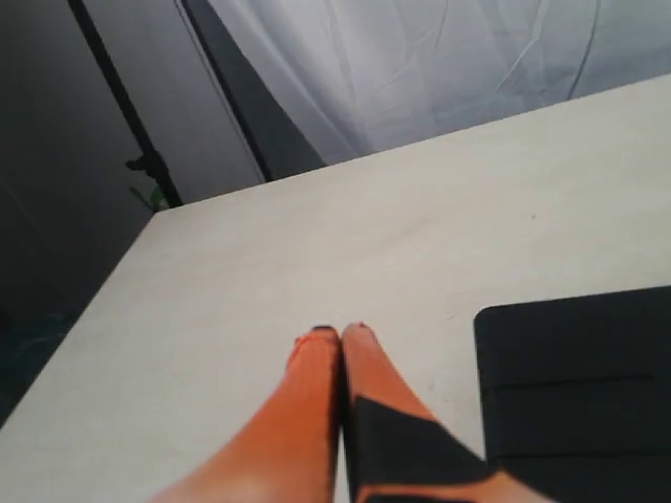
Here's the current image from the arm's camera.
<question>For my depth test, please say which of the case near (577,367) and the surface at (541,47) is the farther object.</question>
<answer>The surface at (541,47).</answer>
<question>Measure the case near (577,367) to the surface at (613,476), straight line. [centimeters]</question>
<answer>Approx. 6.5 centimeters.</answer>
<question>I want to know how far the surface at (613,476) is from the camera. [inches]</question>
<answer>Approx. 9.4 inches.</answer>
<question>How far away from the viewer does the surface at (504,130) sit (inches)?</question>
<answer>Approx. 26.1 inches.</answer>
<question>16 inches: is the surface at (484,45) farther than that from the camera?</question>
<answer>Yes.</answer>
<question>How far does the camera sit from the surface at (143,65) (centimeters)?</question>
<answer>Approx. 111.9 centimeters.</answer>
